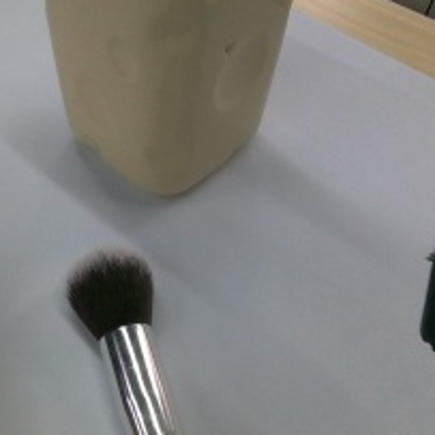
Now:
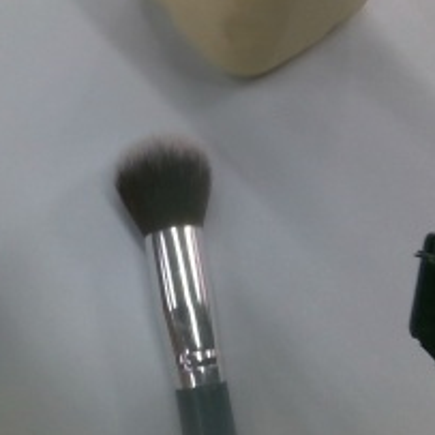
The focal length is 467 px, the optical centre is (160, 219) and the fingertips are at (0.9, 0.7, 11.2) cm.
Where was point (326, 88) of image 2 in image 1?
[240, 198]
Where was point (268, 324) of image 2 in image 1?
[225, 407]
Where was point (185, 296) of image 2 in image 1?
[141, 388]
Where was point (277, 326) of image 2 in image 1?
[233, 407]
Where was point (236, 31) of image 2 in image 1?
[155, 157]
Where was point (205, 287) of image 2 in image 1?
[159, 377]
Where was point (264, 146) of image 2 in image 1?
[195, 250]
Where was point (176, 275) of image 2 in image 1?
[131, 369]
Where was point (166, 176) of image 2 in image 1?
[111, 282]
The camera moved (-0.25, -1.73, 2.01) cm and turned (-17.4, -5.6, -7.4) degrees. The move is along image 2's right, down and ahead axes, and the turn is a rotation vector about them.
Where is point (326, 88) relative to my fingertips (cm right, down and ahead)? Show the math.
Match in image 1: (240, 198)
Lens distortion: small
Without the rotation = (240, 198) rotated by (17.4, 5.6, 7.4) degrees = (306, 62)
Parallax in y = 62 - 88 = -26 px
Pixels from centre = 62 - 219 = -157 px
Depth = (focal length · move down - pixels from centre · move ahead) / parallax = (467 · (-1.73) - (-157) · 2.01) / (-26) = (-807.91 - (-315.57)) / (-26) = -492.34 / (-26) = 18.9 cm
Right of the camera = (x - centre x) · depth / focal length = (326 - 160) · 18.9 / 467 = 6.7 cm
Down from the camera = (y - centre y) · depth / focal length = (88 - 219) · 18.9 / 467 = -5.3 cm
Offset = (right, down, depth) - fingertips = (6.7, -5.3, 18.9) - (0.9, 0.7, 11.2) = (5.8, -6.0, 7.7) cm
Would the fingertips close on that exact spot? no
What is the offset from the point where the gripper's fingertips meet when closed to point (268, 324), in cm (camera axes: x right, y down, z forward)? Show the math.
Match in image 1: (225, 407)
Lens distortion: small
Without the rotation = (225, 407) rotated by (17.4, 5.6, 7.4) degrees = (251, 267)
Parallax in y = 267 - 324 = -57 px
Pixels from centre = 267 - 219 = 48 px
Depth = (focal length · move down - pixels from centre · move ahead) / parallax = (467 · (-1.73) - 48 · 2.01) / (-57) = (-807.91 - 96.48) / (-57) = -904.39 / (-57) = 15.9 cm
Right of the camera = (x - centre x) · depth / focal length = (268 - 160) · 15.9 / 467 = 3.7 cm
Down from the camera = (y - centre y) · depth / focal length = (324 - 219) · 15.9 / 467 = 3.6 cm
Offset = (right, down, depth) - fingertips = (3.7, 3.6, 15.9) - (0.9, 0.7, 11.2) = (2.8, 2.9, 4.7) cm
Would the fingertips close on that exact spot? no
